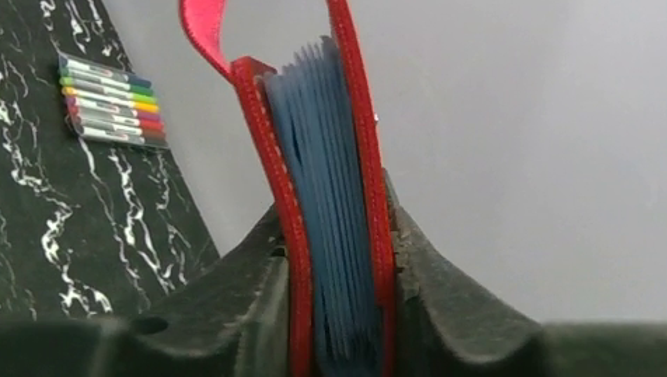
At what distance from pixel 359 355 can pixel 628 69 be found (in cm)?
64.0

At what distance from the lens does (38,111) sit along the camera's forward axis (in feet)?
2.090

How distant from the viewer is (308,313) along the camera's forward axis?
0.333ft

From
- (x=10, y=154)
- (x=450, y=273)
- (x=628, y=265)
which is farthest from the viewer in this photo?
(x=628, y=265)

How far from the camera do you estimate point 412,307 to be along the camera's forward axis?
0.280ft

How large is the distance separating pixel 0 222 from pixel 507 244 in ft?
1.749

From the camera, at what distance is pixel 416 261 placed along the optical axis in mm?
102

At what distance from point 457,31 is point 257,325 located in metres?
0.664

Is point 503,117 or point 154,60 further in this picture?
point 154,60

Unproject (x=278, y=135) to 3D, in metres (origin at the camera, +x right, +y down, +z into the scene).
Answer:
(-0.010, -0.010, 0.108)

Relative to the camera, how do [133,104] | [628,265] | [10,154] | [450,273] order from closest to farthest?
[450,273] < [10,154] < [628,265] < [133,104]

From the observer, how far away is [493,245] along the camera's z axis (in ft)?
2.381

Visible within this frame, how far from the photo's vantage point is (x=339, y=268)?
0.106 meters

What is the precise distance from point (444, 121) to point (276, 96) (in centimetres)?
62.9

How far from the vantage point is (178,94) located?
83.1cm

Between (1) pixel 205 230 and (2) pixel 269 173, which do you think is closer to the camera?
(2) pixel 269 173

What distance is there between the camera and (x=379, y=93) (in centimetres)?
73.7

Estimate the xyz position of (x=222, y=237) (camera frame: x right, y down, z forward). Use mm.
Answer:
(-149, 64, 829)

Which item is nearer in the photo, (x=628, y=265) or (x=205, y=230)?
(x=628, y=265)

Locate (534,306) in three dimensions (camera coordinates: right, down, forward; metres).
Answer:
(0.239, 0.138, 0.722)

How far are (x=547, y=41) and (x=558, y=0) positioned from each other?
0.046 metres

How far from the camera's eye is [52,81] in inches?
26.42

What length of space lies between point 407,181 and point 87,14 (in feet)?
1.508
